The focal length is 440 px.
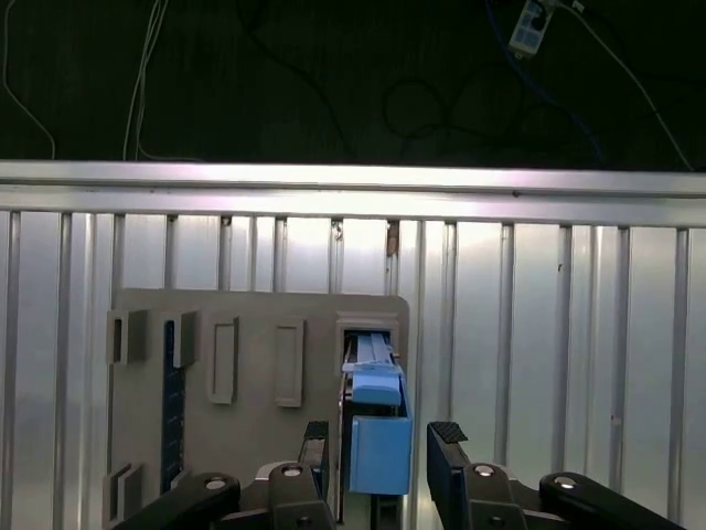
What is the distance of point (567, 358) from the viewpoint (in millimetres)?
304

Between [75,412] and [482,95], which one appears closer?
[75,412]

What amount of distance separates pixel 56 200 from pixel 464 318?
0.309 metres

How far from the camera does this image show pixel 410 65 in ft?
3.737

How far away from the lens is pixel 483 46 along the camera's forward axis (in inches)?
44.41

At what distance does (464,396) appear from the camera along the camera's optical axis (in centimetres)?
30.6

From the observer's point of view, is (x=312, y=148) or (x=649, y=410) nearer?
(x=649, y=410)

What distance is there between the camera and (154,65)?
118.2 centimetres

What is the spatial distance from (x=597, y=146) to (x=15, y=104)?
158.1 cm

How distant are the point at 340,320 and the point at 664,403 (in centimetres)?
23.4

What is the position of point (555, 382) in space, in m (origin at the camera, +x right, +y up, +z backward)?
(0.143, -0.078, -0.304)

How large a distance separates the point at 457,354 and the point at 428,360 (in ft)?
0.067

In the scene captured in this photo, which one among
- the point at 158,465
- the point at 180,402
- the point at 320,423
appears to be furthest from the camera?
the point at 180,402

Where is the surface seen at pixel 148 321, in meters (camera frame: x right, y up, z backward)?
(-0.142, -0.035, -0.305)

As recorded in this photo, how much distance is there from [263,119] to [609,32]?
0.928 meters

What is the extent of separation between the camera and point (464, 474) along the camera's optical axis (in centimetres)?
11.2

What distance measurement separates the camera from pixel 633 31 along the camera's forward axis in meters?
1.114

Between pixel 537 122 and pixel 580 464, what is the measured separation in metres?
1.026

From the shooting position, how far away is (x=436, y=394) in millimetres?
307

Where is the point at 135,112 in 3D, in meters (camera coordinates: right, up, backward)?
(-0.591, 0.436, -1.185)

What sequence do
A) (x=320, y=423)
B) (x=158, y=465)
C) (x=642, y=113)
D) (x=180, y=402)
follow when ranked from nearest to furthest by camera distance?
(x=320, y=423) < (x=158, y=465) < (x=180, y=402) < (x=642, y=113)

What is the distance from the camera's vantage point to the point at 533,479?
0.993 ft

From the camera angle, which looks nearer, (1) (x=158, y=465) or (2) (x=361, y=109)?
(1) (x=158, y=465)
